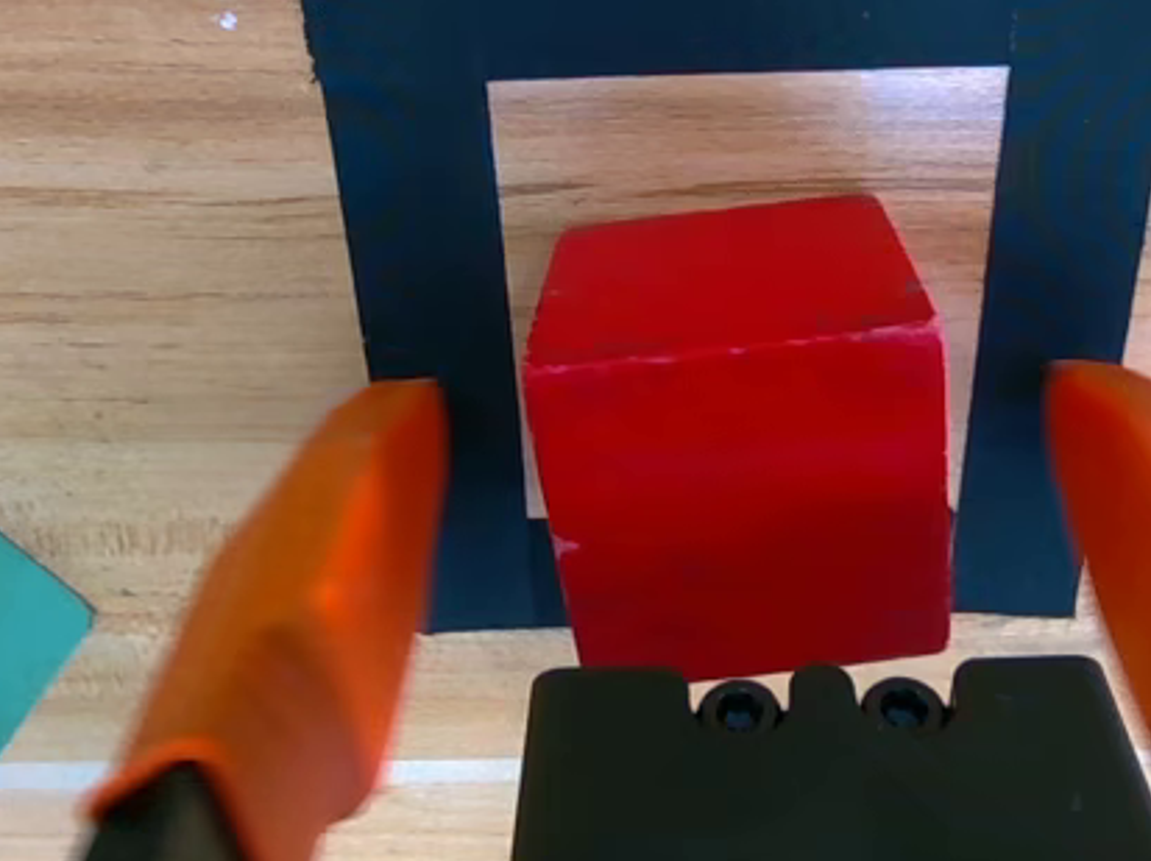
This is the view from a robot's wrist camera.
Input: Estimate the red cube's real width, not how big it looks in the image.
Output: Roughly 0.039 meters
Input: What is the real-world size of the red cube at its longest?
Output: Roughly 0.055 meters
